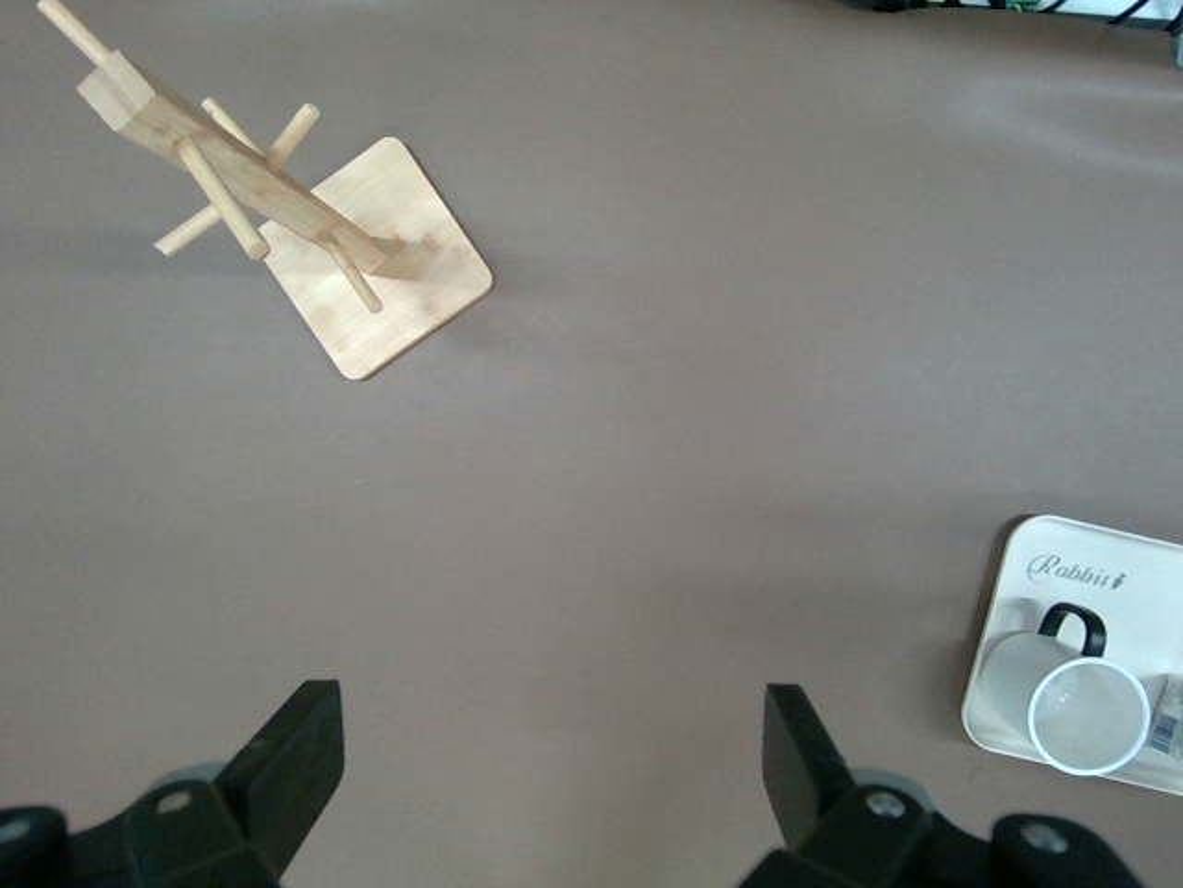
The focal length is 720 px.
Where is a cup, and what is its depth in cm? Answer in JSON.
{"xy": [1074, 702], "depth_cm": 62.1}
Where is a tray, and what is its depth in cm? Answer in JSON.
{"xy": [1122, 574], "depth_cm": 64.1}
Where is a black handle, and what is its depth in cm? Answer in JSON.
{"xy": [1095, 628], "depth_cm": 58.1}
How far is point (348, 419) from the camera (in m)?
0.650
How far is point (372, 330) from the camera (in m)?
0.638
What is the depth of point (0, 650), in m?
0.668
